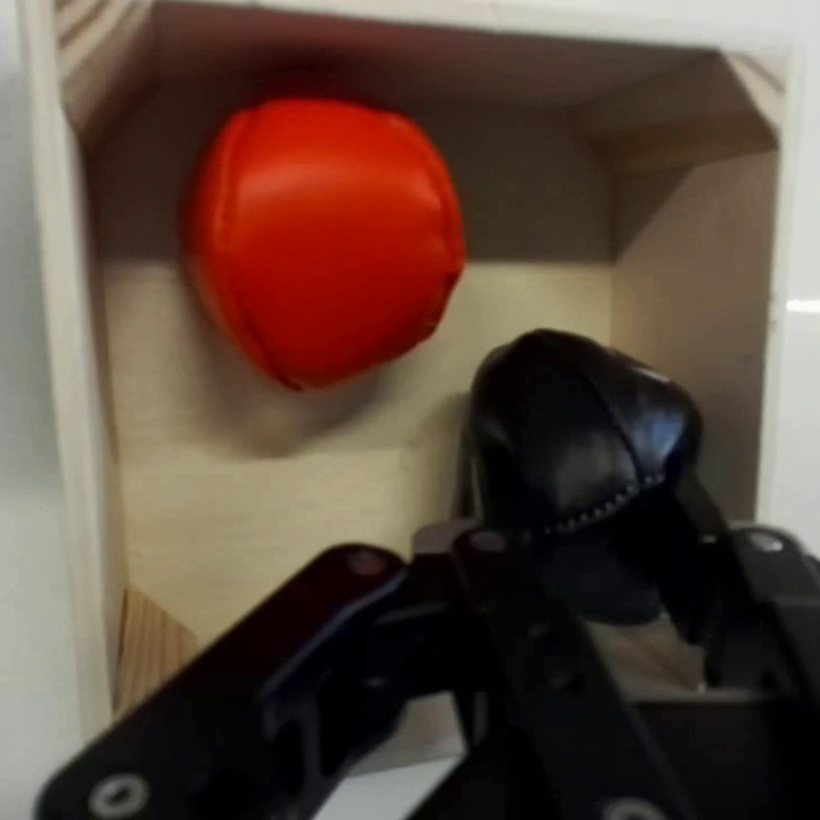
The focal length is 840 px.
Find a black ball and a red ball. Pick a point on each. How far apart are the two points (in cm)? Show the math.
Black ball: pixel (576, 428), depth ≈ 15.5 cm
Red ball: pixel (327, 240), depth ≈ 14.7 cm
Gap across the image ≈ 5.6 cm
Depth gap = 15.5 - 14.7 = 0.8 cm
Total distance = √(gap across the image² + depth gap²) = √(5.6² + 0.8²) = 5.7 cm
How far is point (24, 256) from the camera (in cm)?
17.4
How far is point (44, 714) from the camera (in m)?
0.192
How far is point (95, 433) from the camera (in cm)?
14.3
